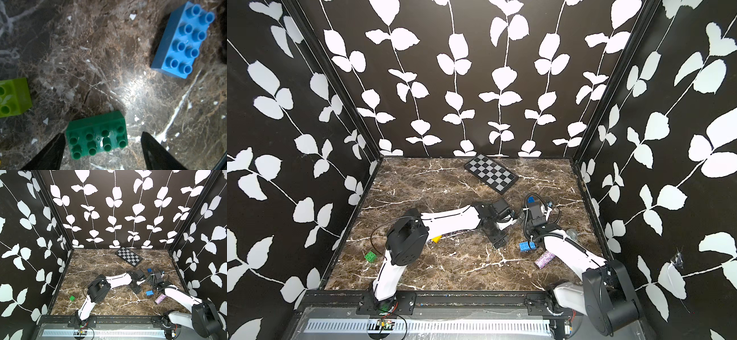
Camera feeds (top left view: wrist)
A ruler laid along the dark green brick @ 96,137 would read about 6.2 centimetres.
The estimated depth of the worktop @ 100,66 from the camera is 11.1 centimetres.
